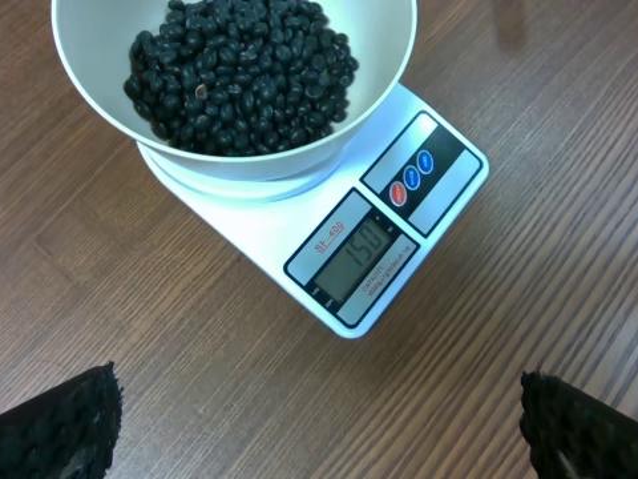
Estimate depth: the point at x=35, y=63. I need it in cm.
30.3 centimeters
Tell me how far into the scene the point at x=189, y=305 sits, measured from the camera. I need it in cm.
26.8 centimeters
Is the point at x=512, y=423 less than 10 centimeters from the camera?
no
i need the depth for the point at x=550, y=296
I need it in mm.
281 millimeters
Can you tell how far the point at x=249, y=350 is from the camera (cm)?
26.3 centimeters
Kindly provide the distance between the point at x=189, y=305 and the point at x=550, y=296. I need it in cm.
23.4 centimeters
